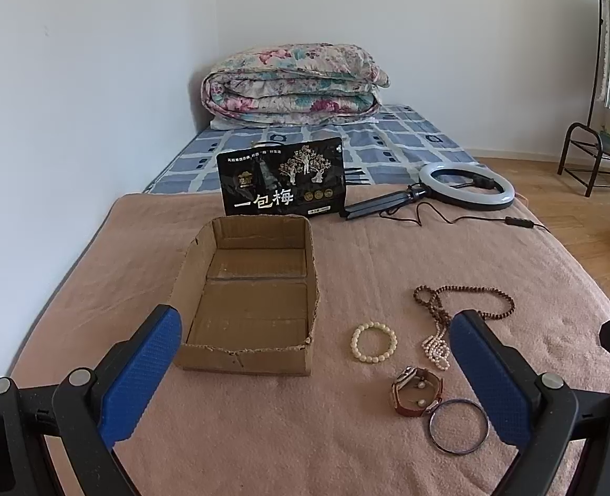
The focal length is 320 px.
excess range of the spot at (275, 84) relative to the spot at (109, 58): 0.575 m.
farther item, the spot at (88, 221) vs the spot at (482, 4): The spot at (482, 4).
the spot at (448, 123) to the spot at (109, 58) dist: 1.775 m.
